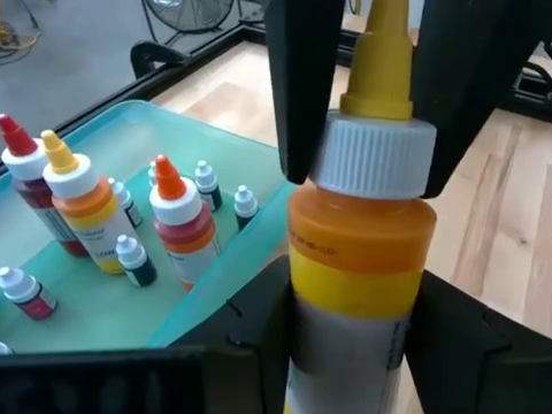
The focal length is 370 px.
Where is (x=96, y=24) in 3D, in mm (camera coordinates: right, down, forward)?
(-1272, -1300, 2790)

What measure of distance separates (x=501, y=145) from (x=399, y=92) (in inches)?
15.58

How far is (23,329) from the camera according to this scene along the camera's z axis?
10.84 inches

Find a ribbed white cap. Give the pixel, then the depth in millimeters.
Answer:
(370,155), 69 millimeters

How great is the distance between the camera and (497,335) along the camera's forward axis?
0.06 metres

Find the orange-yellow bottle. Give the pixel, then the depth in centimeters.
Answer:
[358, 270], 7.4 centimeters

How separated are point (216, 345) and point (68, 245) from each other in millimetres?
286

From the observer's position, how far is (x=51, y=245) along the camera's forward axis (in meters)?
0.33

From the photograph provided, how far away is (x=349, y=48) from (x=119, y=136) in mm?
347

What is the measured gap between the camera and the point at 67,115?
6.589 ft

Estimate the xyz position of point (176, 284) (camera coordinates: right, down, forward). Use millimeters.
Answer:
(-75, 60, 294)

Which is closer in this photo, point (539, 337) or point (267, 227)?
point (539, 337)

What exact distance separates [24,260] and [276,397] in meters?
0.31

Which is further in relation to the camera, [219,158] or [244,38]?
[244,38]

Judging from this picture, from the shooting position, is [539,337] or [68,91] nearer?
[539,337]

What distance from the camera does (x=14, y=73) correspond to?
231.8 cm

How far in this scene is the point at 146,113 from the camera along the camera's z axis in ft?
1.17

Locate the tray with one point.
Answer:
[191,322]

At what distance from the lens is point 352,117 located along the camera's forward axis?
73 mm

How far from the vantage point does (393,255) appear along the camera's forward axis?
0.239 feet
